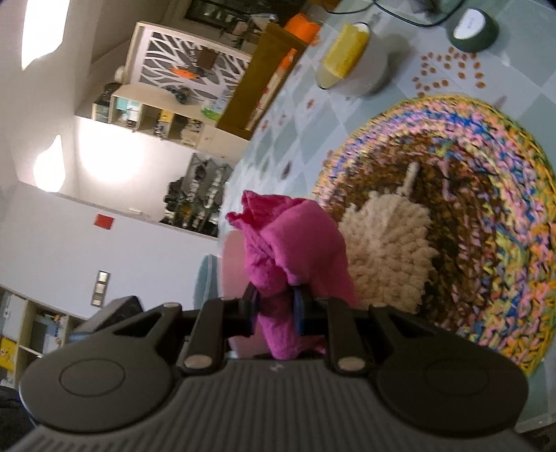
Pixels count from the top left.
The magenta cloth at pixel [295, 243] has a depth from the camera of 118 millimeters.
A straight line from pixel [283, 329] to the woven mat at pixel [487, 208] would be 162 millimeters long.
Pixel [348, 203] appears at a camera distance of 289 millimeters.
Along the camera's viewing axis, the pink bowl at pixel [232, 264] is 192 millimeters out.
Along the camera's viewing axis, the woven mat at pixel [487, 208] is 138 millimeters out.
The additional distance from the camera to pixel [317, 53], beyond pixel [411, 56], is 271 millimeters.
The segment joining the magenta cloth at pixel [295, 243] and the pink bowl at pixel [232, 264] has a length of 87 millimeters.
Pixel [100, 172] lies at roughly 2898 millimeters from the camera.
